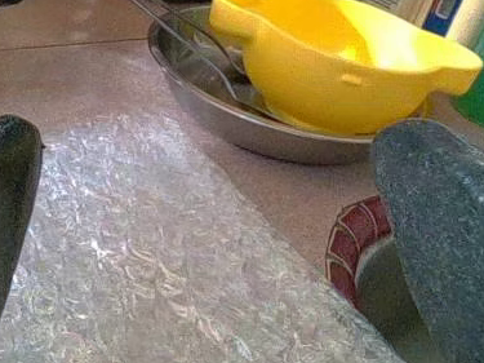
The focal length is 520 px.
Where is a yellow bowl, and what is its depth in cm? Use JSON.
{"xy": [340, 65], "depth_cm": 22.7}
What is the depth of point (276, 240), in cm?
18.7
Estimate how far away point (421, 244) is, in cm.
8.2
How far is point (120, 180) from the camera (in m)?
0.20
